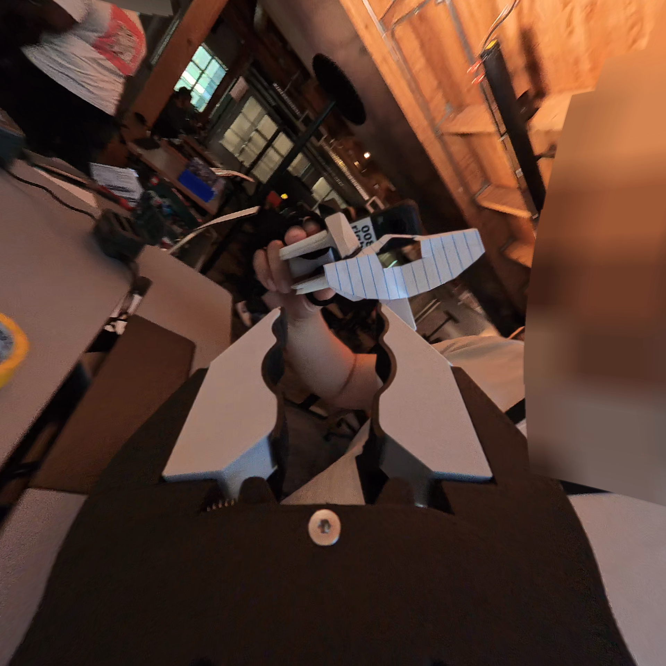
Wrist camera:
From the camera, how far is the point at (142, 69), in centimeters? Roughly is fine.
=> 474 centimeters.
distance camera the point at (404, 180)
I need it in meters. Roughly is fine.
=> 4.04 meters.
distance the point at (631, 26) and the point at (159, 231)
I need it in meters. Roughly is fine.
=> 3.04 meters.
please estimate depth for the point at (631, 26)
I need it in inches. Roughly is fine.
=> 69 inches.
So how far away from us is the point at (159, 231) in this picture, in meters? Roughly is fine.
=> 0.49 meters.
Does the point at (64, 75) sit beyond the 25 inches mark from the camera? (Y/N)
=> Y.
